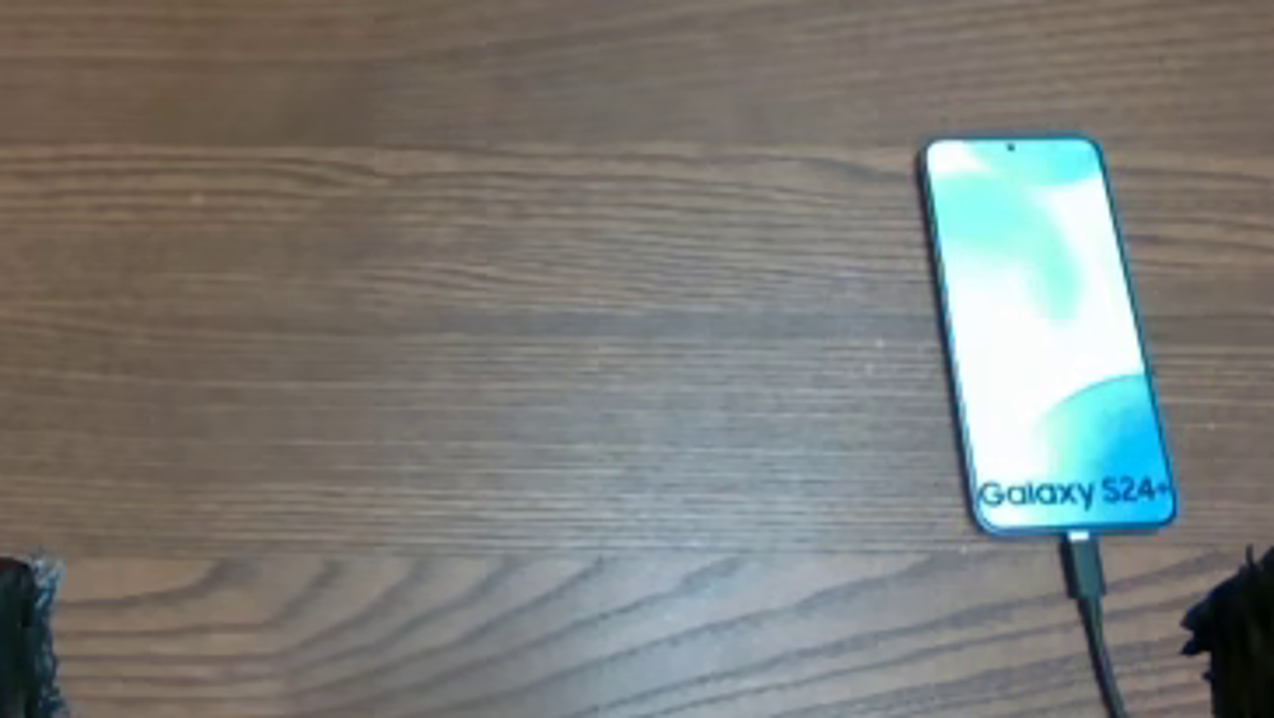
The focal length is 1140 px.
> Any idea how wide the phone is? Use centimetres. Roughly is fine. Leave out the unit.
8
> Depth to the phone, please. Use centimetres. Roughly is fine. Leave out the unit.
42
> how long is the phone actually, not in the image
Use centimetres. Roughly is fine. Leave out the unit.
16
